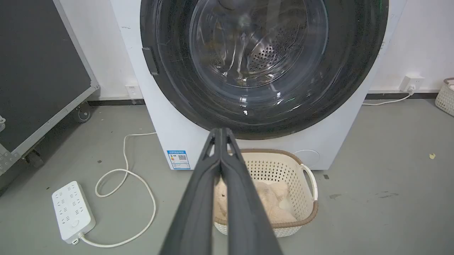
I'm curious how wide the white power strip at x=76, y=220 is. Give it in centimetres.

10.7 cm

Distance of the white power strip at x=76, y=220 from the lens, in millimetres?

556 mm

